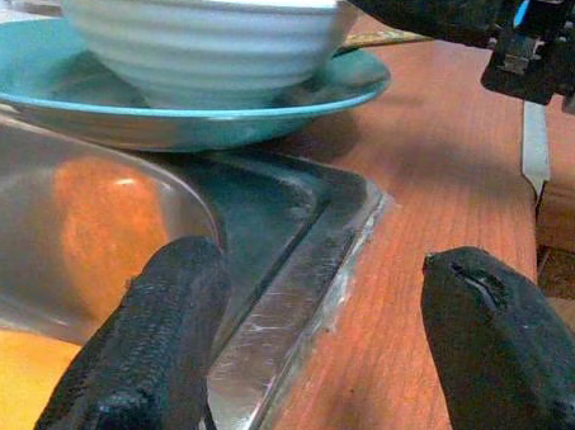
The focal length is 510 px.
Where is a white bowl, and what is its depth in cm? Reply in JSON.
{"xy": [202, 37], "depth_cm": 20.6}
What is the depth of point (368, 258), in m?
0.199
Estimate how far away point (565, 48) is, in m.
0.185
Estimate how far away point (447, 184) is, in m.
0.255
